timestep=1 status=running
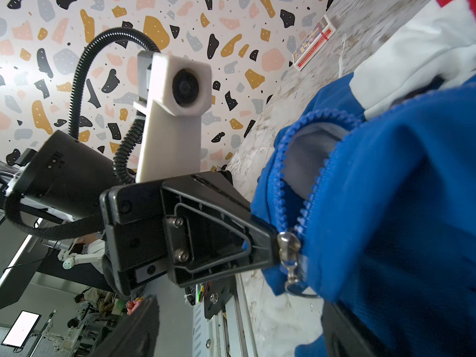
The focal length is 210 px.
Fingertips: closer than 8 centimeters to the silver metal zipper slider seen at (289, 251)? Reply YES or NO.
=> YES
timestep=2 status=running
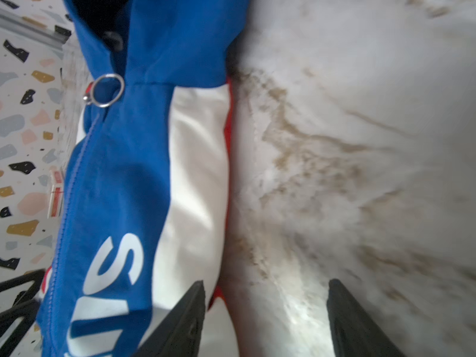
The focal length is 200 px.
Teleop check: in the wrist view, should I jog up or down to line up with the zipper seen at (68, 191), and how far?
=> 2 centimeters up relative to the gripper axis.
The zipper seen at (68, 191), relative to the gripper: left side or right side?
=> That's left.
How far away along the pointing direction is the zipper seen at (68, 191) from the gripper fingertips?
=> Around 6 centimeters forward.
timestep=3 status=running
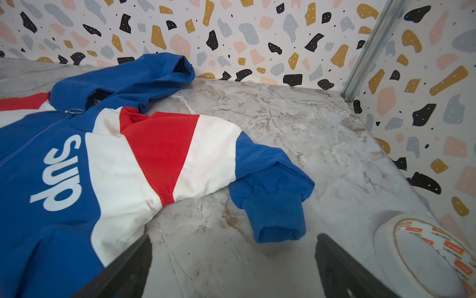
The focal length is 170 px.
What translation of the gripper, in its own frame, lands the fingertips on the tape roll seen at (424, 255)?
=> Move the gripper 21 centimeters right, 10 centimeters down and 5 centimeters forward.
